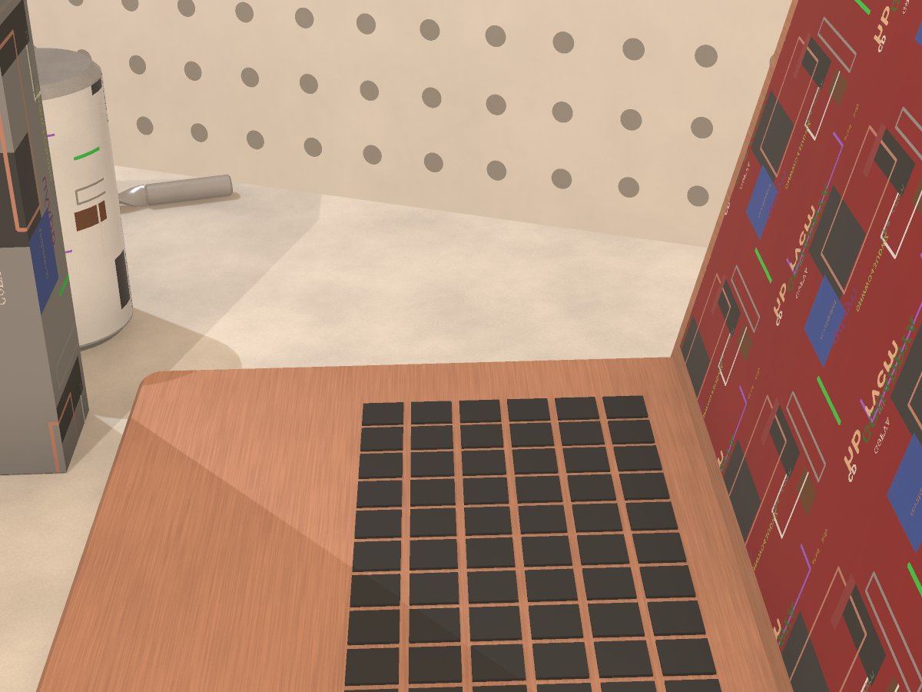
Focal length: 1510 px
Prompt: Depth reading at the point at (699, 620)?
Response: Roughly 47.3 centimetres

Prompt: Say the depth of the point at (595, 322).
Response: Roughly 68.7 centimetres

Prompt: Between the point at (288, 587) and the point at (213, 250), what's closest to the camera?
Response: The point at (288, 587)

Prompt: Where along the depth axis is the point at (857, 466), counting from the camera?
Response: Roughly 41.9 centimetres

